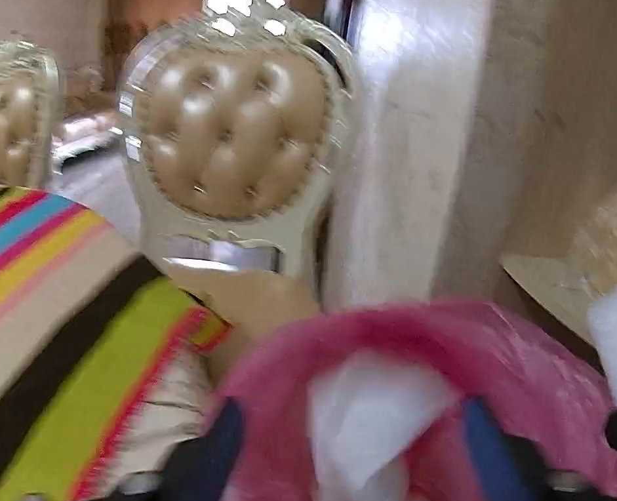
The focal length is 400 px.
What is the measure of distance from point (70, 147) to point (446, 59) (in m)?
3.88

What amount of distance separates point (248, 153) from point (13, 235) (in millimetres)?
531

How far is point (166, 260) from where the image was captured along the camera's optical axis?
930 millimetres

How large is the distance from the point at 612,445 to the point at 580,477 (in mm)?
70

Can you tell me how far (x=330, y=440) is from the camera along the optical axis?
0.17 m

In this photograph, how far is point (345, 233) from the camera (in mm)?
1012

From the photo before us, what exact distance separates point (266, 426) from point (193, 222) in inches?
31.52

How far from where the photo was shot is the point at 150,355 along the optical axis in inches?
8.98

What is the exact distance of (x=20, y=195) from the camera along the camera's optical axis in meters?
0.50

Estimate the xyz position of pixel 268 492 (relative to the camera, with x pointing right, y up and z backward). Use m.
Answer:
(-0.018, -0.093, -0.136)

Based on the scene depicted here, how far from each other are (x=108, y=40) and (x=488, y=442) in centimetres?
601.6

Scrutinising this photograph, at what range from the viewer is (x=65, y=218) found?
0.42m

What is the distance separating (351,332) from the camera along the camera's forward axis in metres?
0.23

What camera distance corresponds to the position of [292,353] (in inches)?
7.99

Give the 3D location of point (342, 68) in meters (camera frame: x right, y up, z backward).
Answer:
(0.061, 0.384, -0.786)

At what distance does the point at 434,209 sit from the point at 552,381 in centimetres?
22.2

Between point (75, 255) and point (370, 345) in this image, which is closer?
point (370, 345)

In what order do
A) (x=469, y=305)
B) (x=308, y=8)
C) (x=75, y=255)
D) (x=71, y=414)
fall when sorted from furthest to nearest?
(x=308, y=8)
(x=75, y=255)
(x=469, y=305)
(x=71, y=414)

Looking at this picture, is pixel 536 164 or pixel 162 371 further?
pixel 536 164

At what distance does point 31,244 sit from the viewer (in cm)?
35.7

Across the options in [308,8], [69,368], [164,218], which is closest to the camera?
[69,368]

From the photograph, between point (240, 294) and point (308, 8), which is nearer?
point (240, 294)

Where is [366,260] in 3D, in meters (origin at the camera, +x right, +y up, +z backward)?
(0.107, -0.018, -0.738)
